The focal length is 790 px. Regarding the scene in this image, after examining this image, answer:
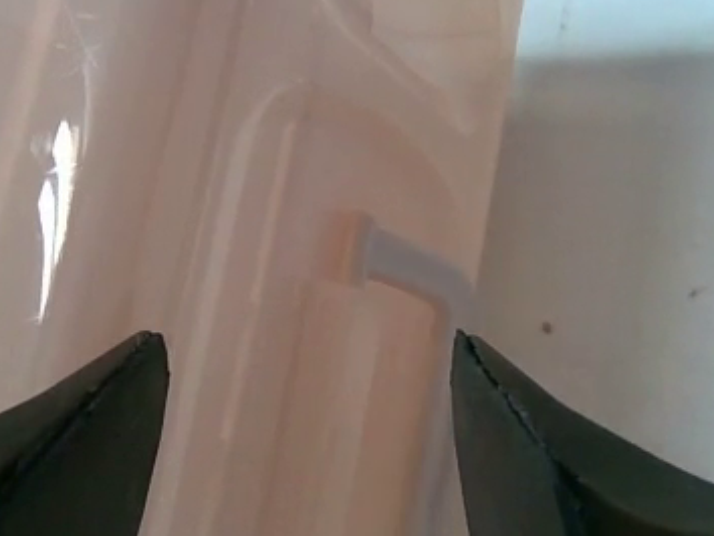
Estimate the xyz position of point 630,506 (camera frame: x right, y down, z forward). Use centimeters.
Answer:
(2.4, 2.1, 7.1)

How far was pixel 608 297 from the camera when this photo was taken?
0.365 m

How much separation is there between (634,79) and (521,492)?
328 mm

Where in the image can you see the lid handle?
[438,472]

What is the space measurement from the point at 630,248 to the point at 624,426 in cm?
8.0

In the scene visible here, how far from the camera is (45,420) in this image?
97 millimetres

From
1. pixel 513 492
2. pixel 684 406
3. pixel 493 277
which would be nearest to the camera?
pixel 513 492

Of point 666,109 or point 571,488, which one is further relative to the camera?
point 666,109

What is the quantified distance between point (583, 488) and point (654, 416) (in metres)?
0.280

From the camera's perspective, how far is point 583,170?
390 mm

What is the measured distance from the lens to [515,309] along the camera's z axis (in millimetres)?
402

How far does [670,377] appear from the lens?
334mm

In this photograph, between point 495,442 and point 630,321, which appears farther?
point 630,321

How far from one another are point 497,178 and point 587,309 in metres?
0.096

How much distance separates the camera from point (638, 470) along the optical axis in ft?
0.280

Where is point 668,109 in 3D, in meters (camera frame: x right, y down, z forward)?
(0.143, -0.073, 0.364)

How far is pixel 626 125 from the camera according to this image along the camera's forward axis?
1.242ft

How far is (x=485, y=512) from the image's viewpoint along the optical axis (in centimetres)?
11.9
